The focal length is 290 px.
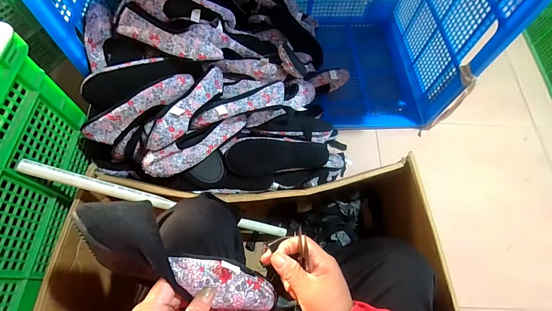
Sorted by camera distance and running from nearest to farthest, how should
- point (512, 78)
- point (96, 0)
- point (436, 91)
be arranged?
point (96, 0), point (436, 91), point (512, 78)

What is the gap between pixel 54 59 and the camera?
1083mm

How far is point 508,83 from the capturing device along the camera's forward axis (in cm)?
122.3

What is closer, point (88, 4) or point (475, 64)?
point (88, 4)

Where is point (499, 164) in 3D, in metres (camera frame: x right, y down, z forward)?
(0.805, 0.031, 1.036)

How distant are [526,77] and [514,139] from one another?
310mm

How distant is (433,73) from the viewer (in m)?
0.991

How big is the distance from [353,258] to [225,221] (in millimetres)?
241

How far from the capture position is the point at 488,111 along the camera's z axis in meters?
1.252

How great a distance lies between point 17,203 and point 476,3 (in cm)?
115.7

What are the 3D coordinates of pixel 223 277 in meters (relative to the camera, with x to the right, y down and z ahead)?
(-0.057, 0.133, 0.314)

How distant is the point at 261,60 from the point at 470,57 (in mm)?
591

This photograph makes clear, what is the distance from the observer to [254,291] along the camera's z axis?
32.5cm

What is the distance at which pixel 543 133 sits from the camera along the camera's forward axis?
3.601ft

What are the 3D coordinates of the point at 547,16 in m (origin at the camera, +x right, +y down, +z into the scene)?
(1.150, -0.587, 1.222)

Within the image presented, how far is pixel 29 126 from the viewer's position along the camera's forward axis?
527mm

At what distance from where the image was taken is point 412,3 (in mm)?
1083

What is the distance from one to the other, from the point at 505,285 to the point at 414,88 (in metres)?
0.732

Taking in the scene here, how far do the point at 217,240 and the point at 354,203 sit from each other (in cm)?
50.3

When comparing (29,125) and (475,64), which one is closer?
(29,125)

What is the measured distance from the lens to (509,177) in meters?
1.018

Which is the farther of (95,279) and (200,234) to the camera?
(95,279)

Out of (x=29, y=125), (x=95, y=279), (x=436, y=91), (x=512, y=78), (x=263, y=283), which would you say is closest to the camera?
(x=263, y=283)
